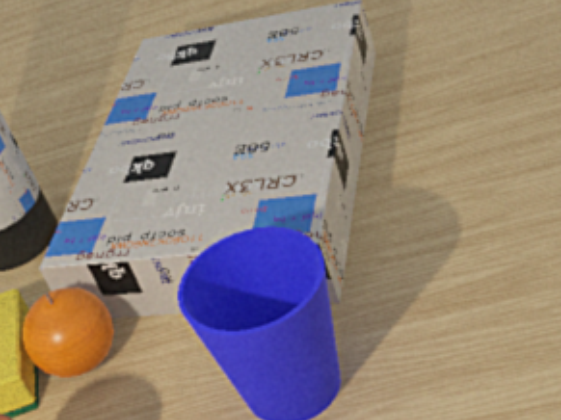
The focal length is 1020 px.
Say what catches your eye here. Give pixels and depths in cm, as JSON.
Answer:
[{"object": "cup", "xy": [257, 293], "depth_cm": 63.3}, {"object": "box", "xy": [220, 155], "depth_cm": 74.7}]

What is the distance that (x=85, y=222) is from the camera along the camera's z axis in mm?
729

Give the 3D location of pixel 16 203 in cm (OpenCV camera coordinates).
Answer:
(-20.4, -0.5, 77.6)

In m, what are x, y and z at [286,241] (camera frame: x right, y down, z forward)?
(0.003, 0.019, 0.606)

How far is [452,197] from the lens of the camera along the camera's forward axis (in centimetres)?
73.0

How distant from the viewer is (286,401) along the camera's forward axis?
1.955ft

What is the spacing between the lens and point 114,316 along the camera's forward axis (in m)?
0.725

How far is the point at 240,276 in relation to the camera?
0.624 meters

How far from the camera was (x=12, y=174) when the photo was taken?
76.8 cm

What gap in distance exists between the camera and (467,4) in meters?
0.916

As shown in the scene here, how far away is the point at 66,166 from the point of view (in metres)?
0.897
